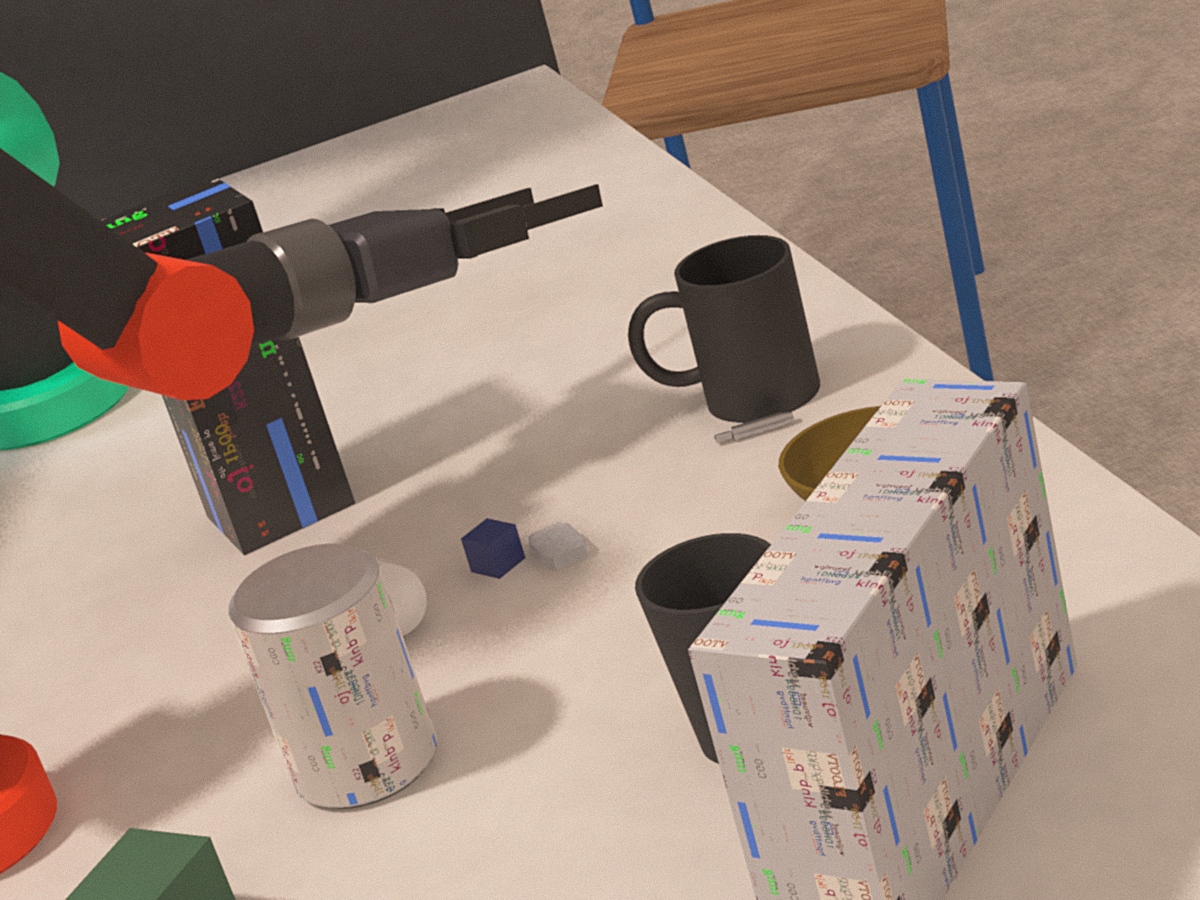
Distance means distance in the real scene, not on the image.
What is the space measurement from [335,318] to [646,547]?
214mm

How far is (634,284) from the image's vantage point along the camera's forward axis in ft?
5.146

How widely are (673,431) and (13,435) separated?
497 mm

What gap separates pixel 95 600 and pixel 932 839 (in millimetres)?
617

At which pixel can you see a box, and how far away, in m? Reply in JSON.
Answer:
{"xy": [892, 652], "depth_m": 0.878}

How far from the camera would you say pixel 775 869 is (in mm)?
902

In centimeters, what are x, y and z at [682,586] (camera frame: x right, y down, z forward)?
(3.8, 6.4, 105.6)

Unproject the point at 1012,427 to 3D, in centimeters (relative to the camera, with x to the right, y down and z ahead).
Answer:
(17.6, -1.0, 97.1)

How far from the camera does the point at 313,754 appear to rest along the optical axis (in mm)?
1077

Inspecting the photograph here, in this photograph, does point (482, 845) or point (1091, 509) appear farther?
point (1091, 509)

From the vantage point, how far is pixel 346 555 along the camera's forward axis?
1084 mm

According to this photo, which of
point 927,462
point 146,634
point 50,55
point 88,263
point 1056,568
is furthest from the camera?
point 50,55

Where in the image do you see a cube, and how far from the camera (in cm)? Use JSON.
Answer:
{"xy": [493, 548], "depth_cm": 124.7}

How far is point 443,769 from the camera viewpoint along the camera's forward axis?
43.46 inches

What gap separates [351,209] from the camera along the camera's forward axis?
184.5cm

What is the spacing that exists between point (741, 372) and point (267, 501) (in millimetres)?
291

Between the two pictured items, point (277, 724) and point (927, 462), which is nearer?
point (927, 462)

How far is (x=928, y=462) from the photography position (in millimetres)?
941

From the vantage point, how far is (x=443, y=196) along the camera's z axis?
181.9 cm
